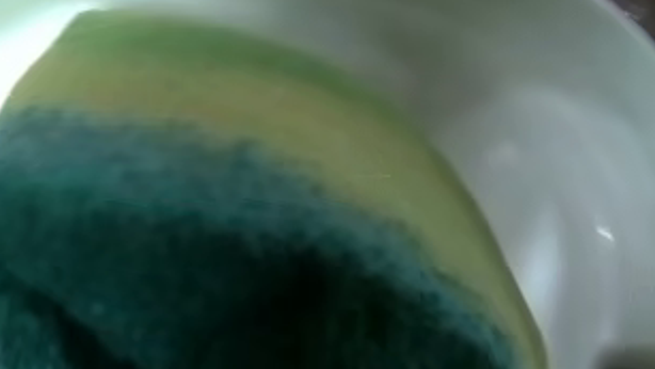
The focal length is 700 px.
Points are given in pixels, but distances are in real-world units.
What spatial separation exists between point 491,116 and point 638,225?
0.153 ft

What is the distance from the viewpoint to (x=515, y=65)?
0.381 feet

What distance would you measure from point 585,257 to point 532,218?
17 millimetres

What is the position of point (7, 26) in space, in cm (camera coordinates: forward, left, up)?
(7.8, 3.8, 1.9)

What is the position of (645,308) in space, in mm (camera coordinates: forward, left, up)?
(151, -63, -25)

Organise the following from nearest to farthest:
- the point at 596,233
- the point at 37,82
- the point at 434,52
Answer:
1. the point at 37,82
2. the point at 434,52
3. the point at 596,233

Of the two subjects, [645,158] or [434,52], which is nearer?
[434,52]

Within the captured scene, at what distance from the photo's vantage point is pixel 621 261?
0.475ft

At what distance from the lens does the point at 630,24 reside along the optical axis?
0.13m

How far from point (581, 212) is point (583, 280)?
1.4 cm

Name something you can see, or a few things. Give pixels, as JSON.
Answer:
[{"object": "sponge", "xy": [237, 301]}]

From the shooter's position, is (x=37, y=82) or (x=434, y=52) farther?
(x=434, y=52)

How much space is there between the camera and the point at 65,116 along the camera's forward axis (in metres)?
0.08

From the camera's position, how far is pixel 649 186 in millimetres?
143

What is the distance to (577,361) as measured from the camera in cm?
14.4

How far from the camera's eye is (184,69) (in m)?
0.09

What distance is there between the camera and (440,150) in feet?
0.38

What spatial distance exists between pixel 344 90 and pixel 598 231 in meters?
0.07
